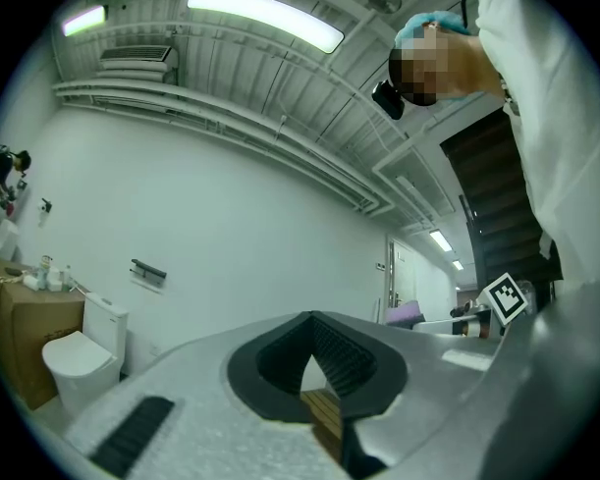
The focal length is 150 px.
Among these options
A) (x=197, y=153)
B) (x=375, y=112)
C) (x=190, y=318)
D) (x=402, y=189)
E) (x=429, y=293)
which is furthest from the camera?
(x=429, y=293)

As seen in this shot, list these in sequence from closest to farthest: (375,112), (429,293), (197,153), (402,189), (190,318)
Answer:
(190,318), (375,112), (197,153), (402,189), (429,293)

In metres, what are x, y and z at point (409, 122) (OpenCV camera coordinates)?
(1.201, -1.324, 1.140)

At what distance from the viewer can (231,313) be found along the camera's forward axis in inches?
44.40

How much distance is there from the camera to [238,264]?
1.27 meters

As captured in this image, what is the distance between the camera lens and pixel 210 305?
107.6cm

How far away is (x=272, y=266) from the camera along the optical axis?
4.609ft

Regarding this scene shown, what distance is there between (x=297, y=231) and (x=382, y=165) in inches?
49.17

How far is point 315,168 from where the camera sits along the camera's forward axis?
6.032 feet

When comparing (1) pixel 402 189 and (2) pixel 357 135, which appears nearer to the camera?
(2) pixel 357 135

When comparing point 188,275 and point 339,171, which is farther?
point 339,171

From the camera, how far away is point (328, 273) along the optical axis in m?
1.67

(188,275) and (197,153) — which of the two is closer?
(188,275)

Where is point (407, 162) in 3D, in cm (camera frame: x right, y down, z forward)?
(143.1, -105.0, 158.1)

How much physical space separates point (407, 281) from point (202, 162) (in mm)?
3559

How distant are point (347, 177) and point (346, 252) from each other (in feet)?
3.21

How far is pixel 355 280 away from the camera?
1.83m

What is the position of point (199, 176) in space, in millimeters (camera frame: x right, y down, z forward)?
(-1039, -653, 1309)

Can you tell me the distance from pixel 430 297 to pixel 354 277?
2691 mm

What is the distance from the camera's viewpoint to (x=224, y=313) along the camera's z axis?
1.10 m

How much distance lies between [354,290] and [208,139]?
2.62 metres

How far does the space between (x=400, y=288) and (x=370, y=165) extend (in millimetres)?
2028

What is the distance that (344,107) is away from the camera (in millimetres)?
1212
